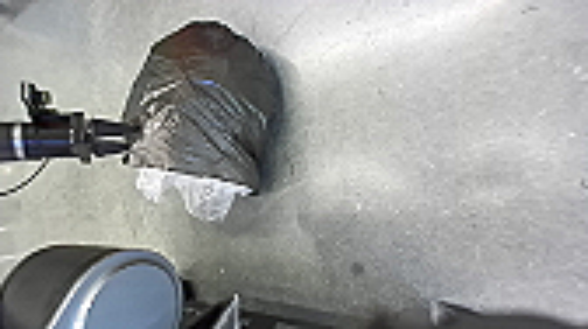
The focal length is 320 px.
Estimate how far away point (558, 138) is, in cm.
41.3
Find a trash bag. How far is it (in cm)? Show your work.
Location: (204, 103)
Edges: (133, 89), (266, 121)
Size in pixels = √((266 - 133)² + (121 - 89)²) = 137 px
Physical size ≈ 22.9 cm
Distance = focal length · physical size / size in pixels = 320 · 22.9 / 137 = 53.5 cm
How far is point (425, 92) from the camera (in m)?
0.50
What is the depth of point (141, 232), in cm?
89.8
